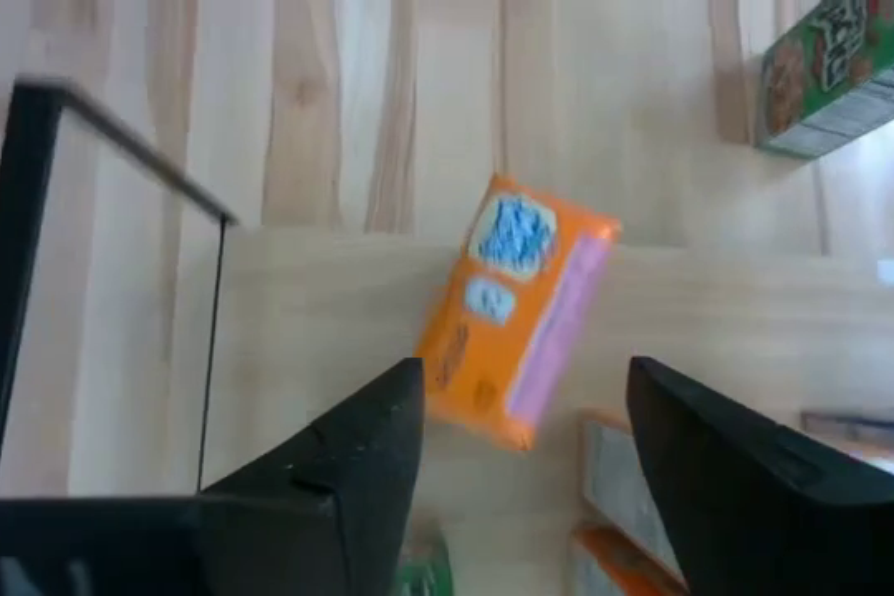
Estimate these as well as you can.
Input: The green cereal box at (x=873, y=55) would fall on which page of a book spread, right or left, if the image is printed mirrored?
Output: left
Input: If this photo were placed immediately to the left of another photo, would the green cereal box at (x=873, y=55) be closer to the join than to this photo's outer edge?
Output: yes
